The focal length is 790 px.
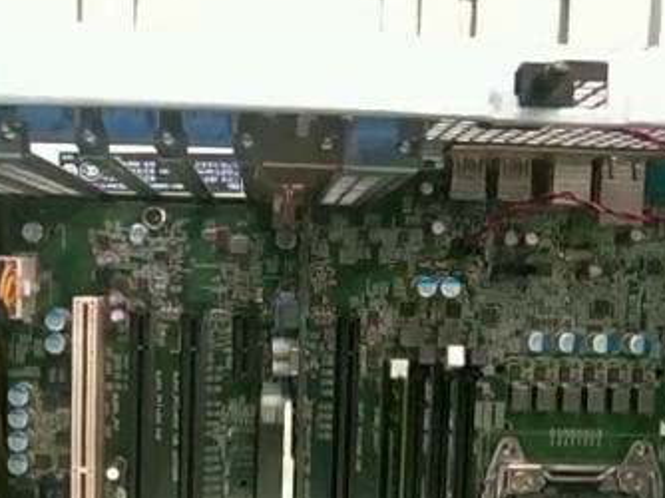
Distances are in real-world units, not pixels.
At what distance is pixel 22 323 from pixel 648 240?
25.4 cm

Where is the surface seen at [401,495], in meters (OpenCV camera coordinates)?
(0.028, 0.100, 0.312)

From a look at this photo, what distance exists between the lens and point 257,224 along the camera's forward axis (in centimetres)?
31.4

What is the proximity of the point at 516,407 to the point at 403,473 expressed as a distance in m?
0.05

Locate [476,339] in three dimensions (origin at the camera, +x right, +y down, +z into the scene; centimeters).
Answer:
(5.8, 3.7, 31.9)

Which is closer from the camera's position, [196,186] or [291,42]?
[291,42]

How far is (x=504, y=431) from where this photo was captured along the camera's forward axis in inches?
12.51

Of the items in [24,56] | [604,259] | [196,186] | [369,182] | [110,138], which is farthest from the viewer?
[604,259]

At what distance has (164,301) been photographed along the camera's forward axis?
0.31 metres

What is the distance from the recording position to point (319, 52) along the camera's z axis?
16.6cm

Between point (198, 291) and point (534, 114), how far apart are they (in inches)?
6.90

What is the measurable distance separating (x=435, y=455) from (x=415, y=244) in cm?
8.6

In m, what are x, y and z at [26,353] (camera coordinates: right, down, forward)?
(-0.121, 0.041, 0.302)

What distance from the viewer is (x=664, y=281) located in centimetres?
32.7

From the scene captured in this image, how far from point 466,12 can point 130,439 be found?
22.6cm

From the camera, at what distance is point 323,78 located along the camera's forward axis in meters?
0.17

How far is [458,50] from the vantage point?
0.554ft

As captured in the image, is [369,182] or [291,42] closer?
[291,42]

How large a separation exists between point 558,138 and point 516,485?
13.7cm

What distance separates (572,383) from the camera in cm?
32.1

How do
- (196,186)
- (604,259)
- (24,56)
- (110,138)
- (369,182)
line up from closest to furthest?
(24,56)
(110,138)
(369,182)
(196,186)
(604,259)

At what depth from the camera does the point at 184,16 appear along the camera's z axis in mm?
334

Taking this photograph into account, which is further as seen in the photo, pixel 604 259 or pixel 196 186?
pixel 604 259
